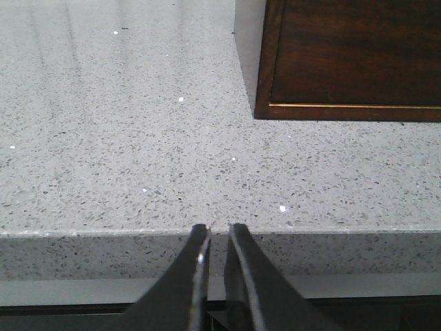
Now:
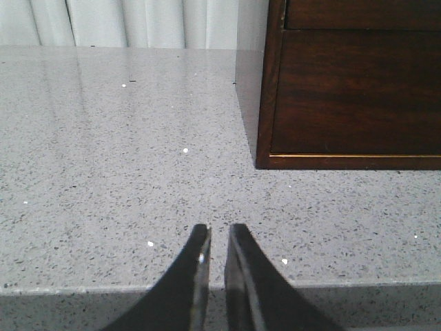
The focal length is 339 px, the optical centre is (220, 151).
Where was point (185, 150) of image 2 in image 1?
[181, 99]
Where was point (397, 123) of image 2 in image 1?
[406, 70]
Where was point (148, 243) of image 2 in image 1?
[142, 189]
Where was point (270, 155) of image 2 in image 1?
[270, 104]
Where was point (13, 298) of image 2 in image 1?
[1, 240]
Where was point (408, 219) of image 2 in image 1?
[411, 170]
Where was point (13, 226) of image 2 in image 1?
[0, 170]
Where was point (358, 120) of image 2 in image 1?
[365, 67]
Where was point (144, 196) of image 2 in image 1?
[137, 144]
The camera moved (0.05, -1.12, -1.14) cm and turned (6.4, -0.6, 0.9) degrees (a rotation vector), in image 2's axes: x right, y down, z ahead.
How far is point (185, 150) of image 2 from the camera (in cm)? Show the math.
Same point in image 1: (181, 99)
Lens distortion: small
Without the rotation = (181, 99) rotated by (-6.4, 0.6, -0.9) degrees = (184, 138)
Disparity in y = 138 - 150 = -12 px
Pixels from centre = 138 - 151 = -13 px
Depth = (focal length * move down - pixels from centre * move ahead) / disparity = (339 * (-1.12) - (-13) * (-1.14)) / (-12) = (-379.68 - 14.82) / (-12) = -394.5 / (-12) = 32.9 cm
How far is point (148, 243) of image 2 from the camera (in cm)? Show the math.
Same point in image 1: (142, 189)
Lens distortion: small
Without the rotation = (142, 189) rotated by (-6.4, 0.6, -0.9) degrees = (145, 229)
Disparity in y = 229 - 243 = -14 px
Pixels from centre = 229 - 151 = 78 px
Depth = (focal length * move down - pixels from centre * move ahead) / disparity = (339 * (-1.12) - 78 * (-1.14)) / (-14) = (-379.68 - (-88.92)) / (-14) = -290.76 / (-14) = 20.8 cm
